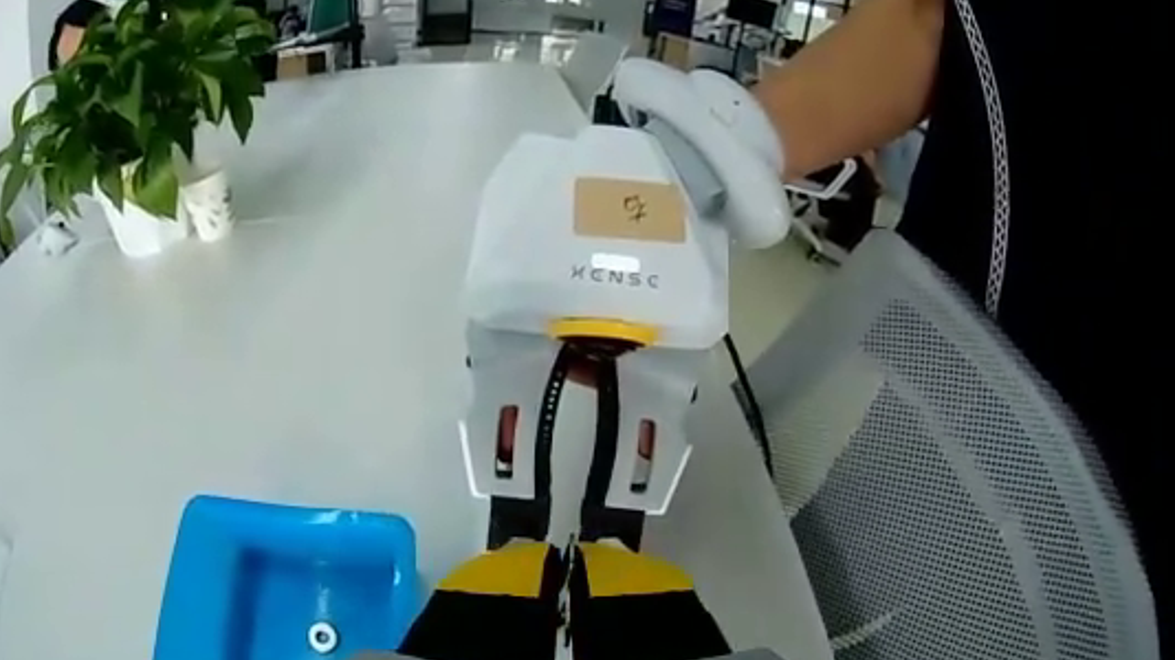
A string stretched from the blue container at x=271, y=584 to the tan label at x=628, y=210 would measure 25 cm.
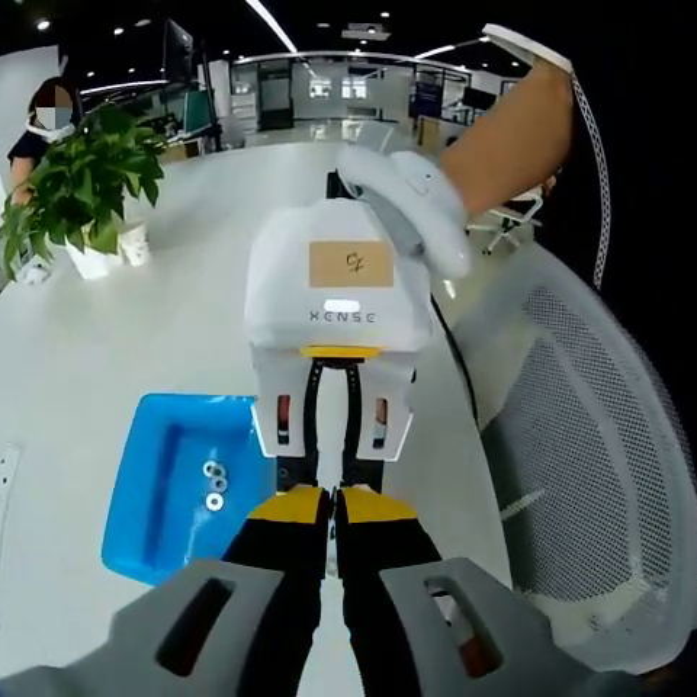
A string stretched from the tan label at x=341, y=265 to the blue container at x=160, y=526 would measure 27 cm.
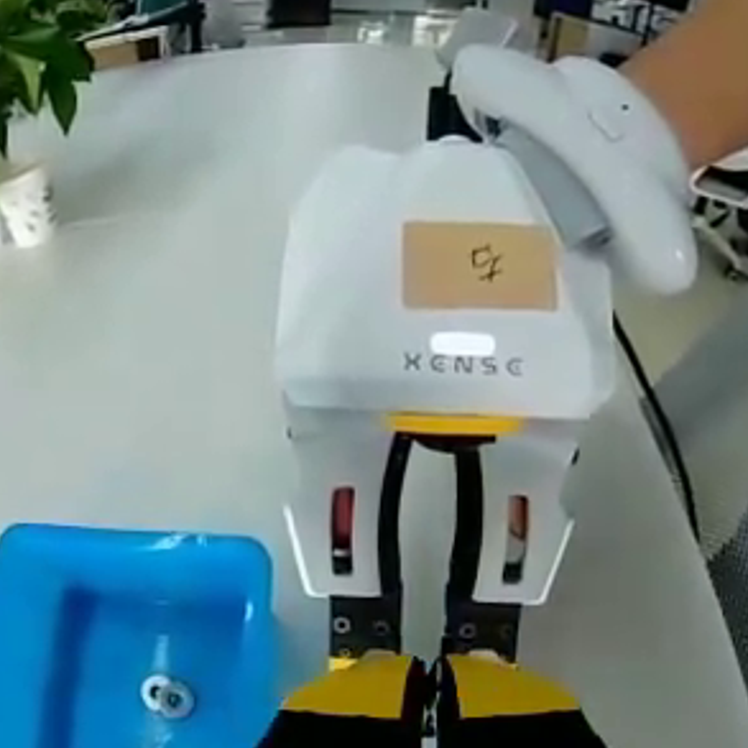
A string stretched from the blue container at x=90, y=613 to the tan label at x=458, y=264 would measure 23 cm.
